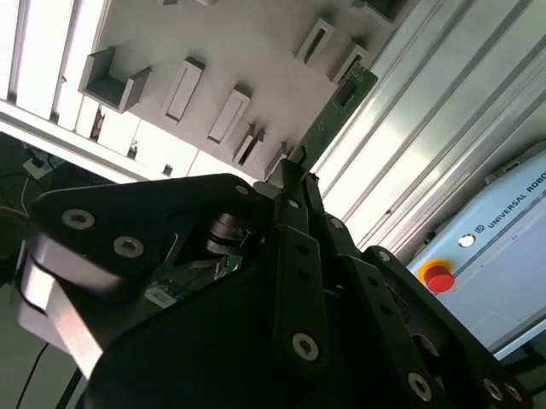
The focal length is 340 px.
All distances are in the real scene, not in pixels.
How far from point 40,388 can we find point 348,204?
163.1 centimetres

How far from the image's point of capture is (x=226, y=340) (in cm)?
6.5

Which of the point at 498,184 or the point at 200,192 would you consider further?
the point at 498,184

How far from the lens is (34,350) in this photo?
139.7cm

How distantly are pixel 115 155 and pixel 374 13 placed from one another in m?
0.28

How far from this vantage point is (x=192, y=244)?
10.8 centimetres

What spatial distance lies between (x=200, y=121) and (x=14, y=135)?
19.6 cm

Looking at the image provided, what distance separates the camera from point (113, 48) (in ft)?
0.95

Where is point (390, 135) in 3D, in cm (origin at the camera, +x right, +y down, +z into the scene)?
(11.8, -6.7, 33.5)

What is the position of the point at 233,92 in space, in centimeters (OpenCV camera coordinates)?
(-3.4, -9.7, 29.7)

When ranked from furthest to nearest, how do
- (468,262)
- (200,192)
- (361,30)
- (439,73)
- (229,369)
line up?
1. (468,262)
2. (439,73)
3. (361,30)
4. (200,192)
5. (229,369)

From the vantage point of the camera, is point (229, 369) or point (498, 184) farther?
point (498, 184)

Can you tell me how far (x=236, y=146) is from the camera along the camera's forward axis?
0.33 m

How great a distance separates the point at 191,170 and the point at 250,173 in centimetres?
6.4

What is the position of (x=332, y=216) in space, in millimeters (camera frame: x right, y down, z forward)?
(24, 6, 133)

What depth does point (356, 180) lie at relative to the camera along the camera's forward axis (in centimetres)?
36.3

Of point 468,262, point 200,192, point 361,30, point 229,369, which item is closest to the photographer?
point 229,369

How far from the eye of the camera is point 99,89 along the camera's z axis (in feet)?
0.92

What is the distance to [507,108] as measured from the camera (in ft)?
1.04

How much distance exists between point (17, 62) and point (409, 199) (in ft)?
1.35

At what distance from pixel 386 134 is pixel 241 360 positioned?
31.2cm

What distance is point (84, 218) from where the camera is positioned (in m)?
0.07

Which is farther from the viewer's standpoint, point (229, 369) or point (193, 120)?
point (193, 120)
